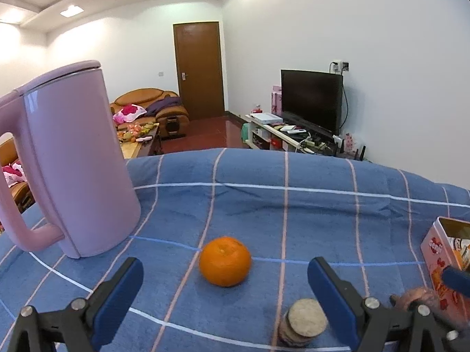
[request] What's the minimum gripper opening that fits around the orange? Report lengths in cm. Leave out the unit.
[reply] 4.7
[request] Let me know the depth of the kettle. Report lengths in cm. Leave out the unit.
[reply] 16.7
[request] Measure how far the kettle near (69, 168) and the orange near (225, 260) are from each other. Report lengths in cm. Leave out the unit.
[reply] 17.6
